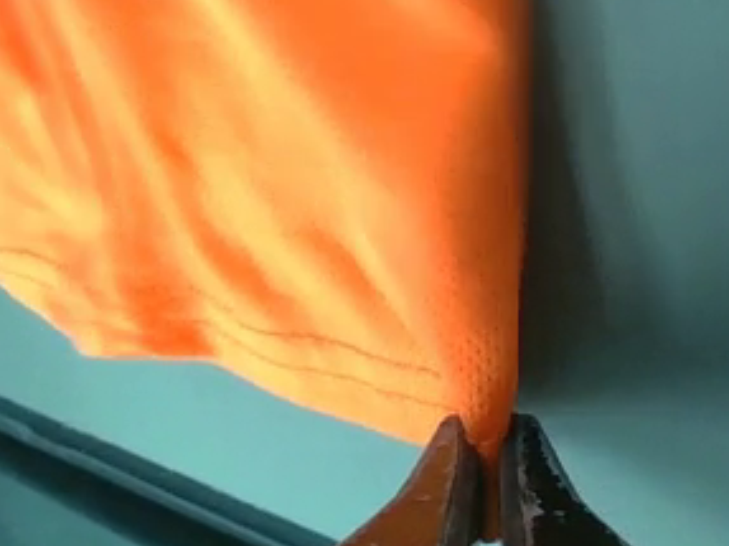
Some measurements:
(1) From this vantage point, how far off is the spot at pixel <133, 453>?
Solution: 31.2 centimeters
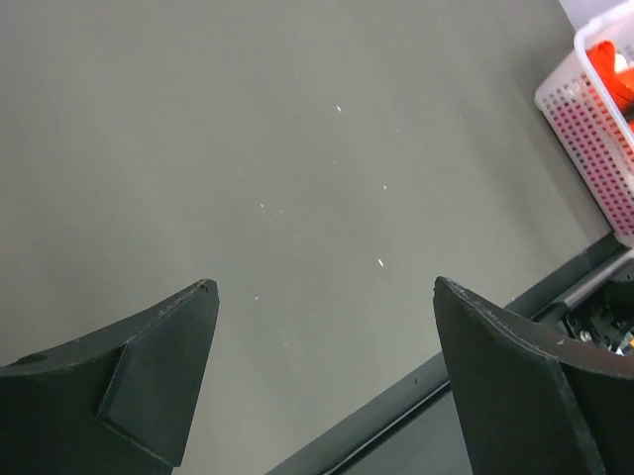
(2) From this vantage point, how far off is the spot at pixel <431, 277>?
Solution: 44.7 centimeters
